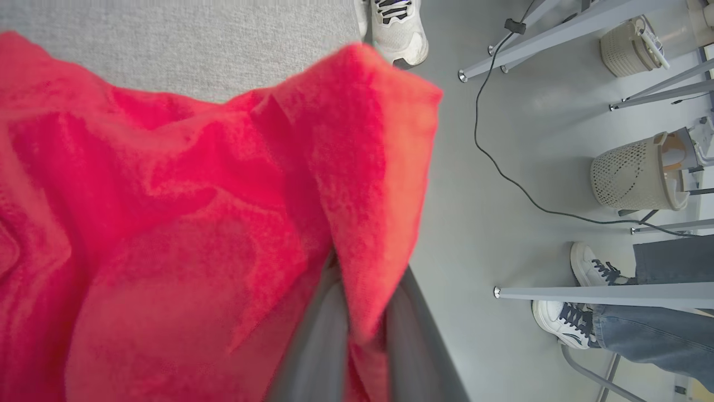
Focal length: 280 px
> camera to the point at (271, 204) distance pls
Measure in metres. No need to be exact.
Estimated at 0.12 m.
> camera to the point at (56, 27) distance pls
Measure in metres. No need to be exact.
Estimated at 0.14 m.
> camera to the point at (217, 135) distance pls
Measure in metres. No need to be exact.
Estimated at 0.12 m.
